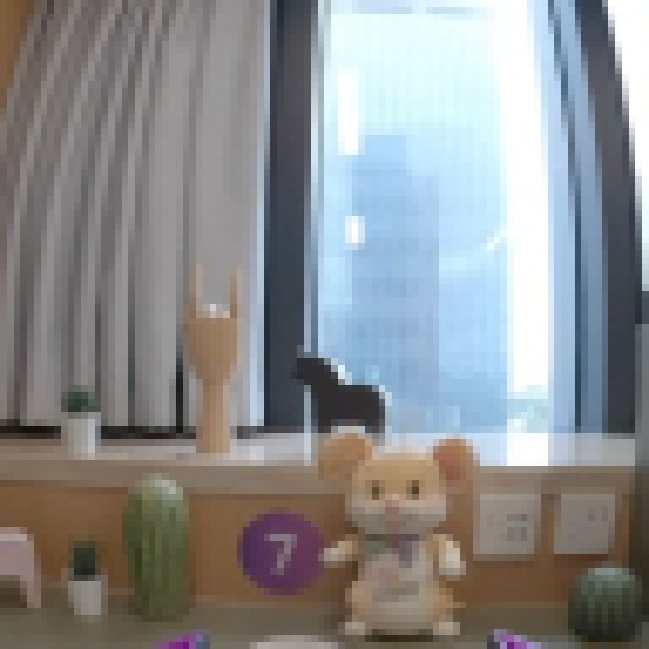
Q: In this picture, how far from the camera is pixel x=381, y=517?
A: about 64.9 centimeters
